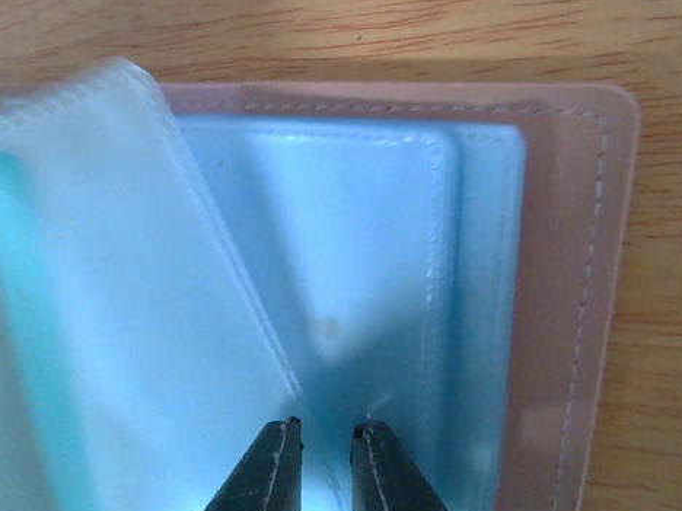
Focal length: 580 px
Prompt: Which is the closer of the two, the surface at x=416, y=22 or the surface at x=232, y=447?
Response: surface at x=416, y=22

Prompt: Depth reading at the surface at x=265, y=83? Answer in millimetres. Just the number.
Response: 97

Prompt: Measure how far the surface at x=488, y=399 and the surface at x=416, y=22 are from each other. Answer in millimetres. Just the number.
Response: 60

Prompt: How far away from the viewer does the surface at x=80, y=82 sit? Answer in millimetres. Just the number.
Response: 110

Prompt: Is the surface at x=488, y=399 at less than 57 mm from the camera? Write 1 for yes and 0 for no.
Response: 0

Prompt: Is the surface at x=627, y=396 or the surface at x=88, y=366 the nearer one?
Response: surface at x=627, y=396

